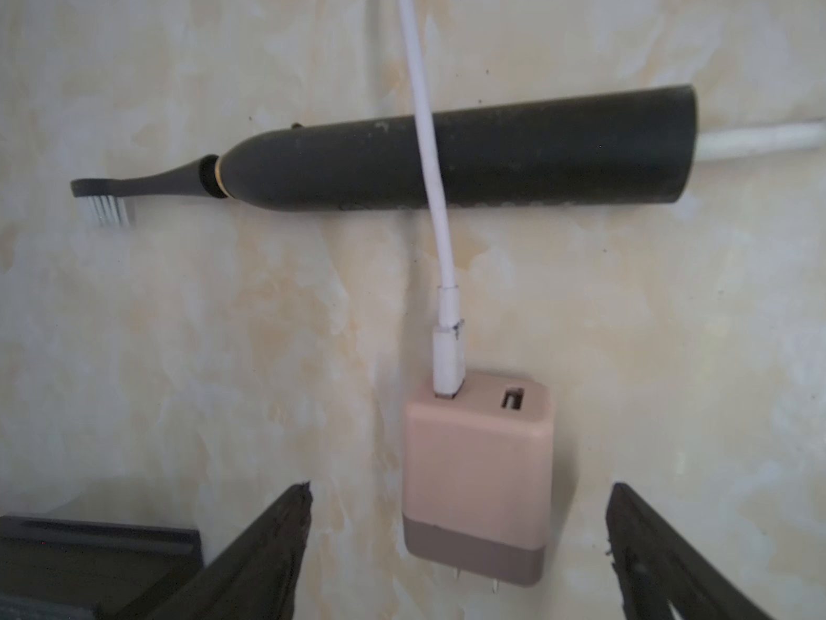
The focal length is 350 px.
The straight-line distance between the gripper tips and the pink charger block at (475,479) is 1.0 cm.
Getting the TCP in line with the black electric toothbrush at (452,162) takes 0.2 cm left and 7.8 cm up.
The black electric toothbrush at (452,162) is at a depth of 9.0 cm.
